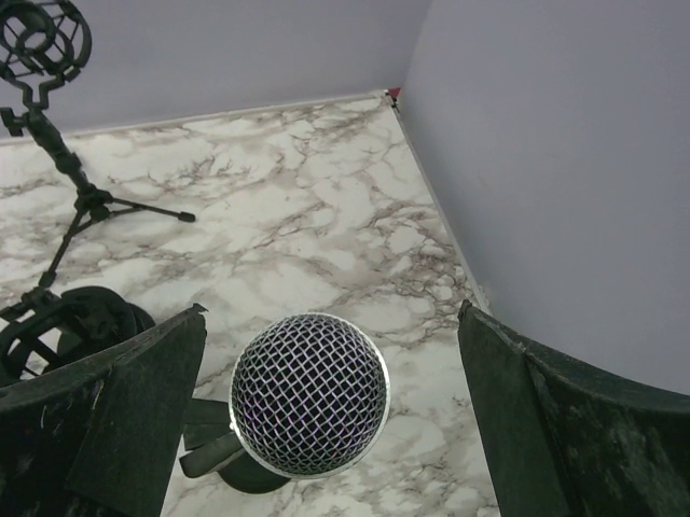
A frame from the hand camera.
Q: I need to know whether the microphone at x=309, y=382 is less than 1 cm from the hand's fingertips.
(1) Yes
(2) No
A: (2) No
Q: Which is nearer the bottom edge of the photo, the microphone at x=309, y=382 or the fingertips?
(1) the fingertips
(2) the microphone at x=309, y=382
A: (2) the microphone at x=309, y=382
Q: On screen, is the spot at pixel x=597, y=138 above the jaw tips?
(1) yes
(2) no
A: (1) yes
